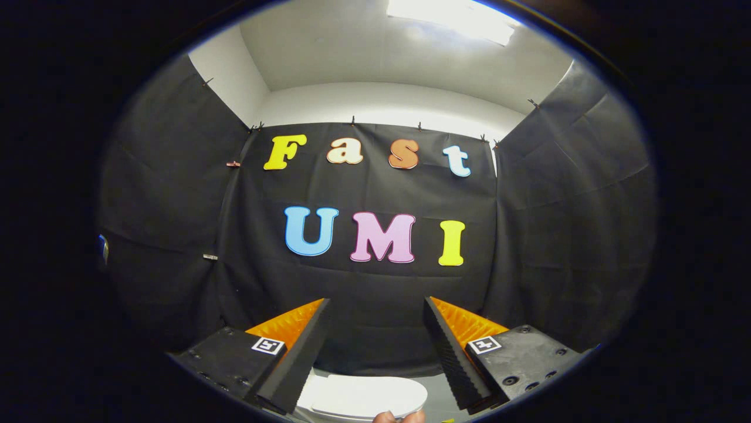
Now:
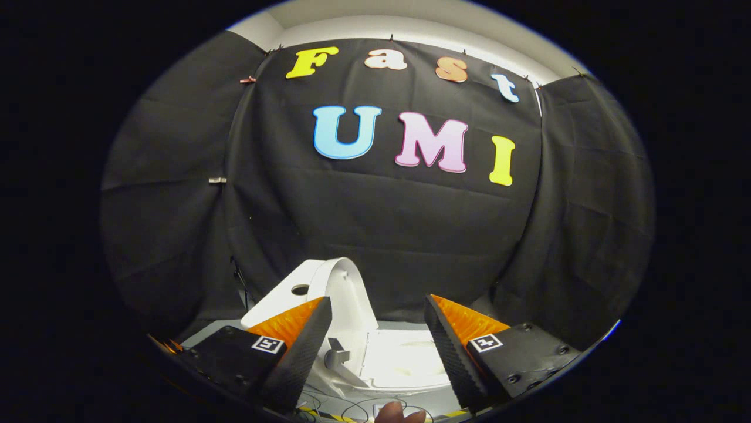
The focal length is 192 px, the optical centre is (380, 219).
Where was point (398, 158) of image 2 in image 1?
[352, 256]
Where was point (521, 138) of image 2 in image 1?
[473, 215]
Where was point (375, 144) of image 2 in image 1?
[334, 243]
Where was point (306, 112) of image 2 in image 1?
[279, 210]
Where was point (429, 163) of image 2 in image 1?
[380, 258]
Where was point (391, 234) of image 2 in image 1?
[350, 316]
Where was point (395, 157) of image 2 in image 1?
[350, 255]
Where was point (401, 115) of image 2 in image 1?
[355, 215]
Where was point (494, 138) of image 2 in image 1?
[442, 224]
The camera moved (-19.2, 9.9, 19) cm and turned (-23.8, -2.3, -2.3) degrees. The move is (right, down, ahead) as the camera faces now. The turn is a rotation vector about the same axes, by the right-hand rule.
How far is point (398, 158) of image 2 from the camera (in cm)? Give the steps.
Match in image 1: (352, 256)
Lens distortion: too large to triangulate
Depth by eye ≈ 84.0 cm
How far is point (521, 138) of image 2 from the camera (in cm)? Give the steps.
Match in image 1: (473, 215)
Lens distortion: too large to triangulate
Depth by eye ≈ 80.5 cm
